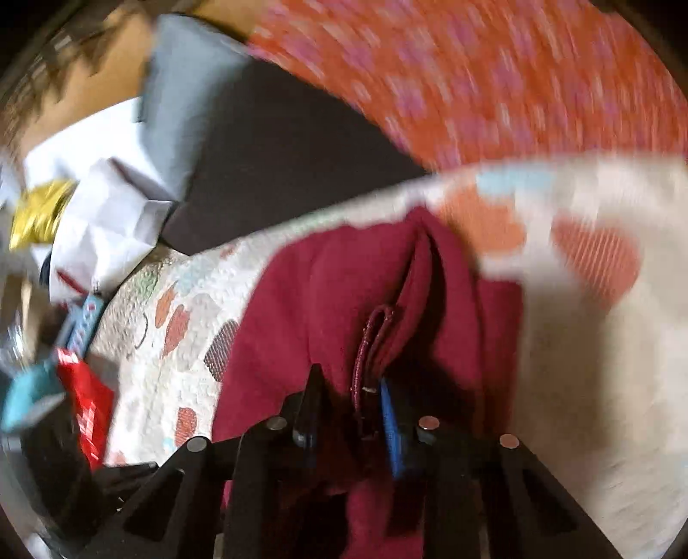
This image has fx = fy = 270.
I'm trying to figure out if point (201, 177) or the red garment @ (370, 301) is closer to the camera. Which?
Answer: It looks like the red garment @ (370, 301) is nearer.
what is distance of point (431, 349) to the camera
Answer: It's about 14.5 cm away.
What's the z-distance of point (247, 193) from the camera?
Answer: The camera is 37.8 cm from point (247, 193).
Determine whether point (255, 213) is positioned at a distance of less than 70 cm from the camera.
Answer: Yes
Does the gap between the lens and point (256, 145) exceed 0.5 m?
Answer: No
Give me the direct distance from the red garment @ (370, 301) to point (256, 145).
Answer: 30.5 cm
